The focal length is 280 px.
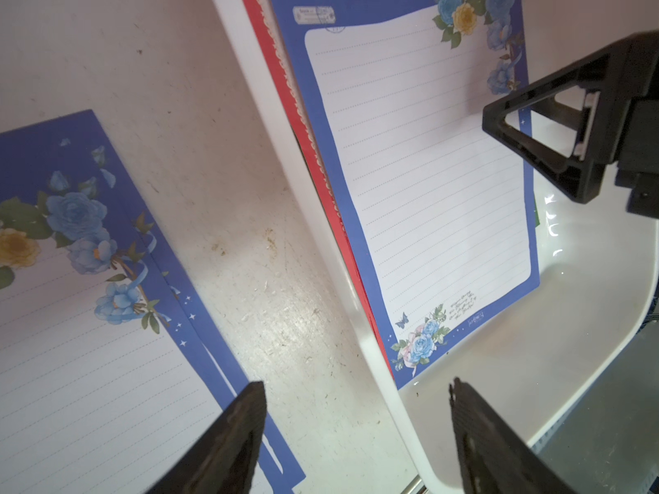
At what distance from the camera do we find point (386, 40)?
16.5 centimetres

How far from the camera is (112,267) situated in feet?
0.487

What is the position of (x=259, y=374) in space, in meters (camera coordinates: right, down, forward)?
(-0.044, 0.076, 0.183)

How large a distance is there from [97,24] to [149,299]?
0.121m

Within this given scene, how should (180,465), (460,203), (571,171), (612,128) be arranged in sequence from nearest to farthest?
(180,465) → (612,128) → (571,171) → (460,203)

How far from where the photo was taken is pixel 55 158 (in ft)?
0.442

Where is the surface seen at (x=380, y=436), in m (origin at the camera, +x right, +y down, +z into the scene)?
(0.043, 0.147, 0.226)

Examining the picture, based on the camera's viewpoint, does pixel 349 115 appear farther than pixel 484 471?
Yes

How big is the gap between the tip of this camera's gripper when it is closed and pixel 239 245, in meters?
0.105

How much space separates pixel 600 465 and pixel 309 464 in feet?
1.518

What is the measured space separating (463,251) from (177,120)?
0.676 ft

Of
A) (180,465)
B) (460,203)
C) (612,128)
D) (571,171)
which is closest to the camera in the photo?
(180,465)

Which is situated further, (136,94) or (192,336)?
(192,336)

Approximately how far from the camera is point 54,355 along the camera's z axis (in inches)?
5.84

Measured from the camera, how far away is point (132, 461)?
0.168 m

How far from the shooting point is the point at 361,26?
159mm

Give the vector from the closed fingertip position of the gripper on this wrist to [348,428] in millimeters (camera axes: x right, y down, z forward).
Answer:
(6, 82, 119)

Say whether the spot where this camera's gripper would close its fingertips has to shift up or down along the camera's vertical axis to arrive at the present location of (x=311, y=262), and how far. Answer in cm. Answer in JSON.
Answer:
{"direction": "up", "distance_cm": 4.0}

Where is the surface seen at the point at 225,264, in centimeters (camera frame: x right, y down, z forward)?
(-5.8, 0.9, 16.5)

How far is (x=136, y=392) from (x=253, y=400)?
4.46 inches

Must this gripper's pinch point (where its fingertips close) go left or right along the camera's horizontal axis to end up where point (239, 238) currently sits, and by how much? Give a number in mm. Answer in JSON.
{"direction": "left", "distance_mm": 61}

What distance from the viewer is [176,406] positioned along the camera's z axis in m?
0.170

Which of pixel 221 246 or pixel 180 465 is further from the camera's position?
pixel 221 246

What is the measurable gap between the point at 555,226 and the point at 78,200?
13.62 inches

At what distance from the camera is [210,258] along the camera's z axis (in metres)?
0.162

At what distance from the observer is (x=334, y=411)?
207 millimetres

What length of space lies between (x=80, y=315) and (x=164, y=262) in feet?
0.141
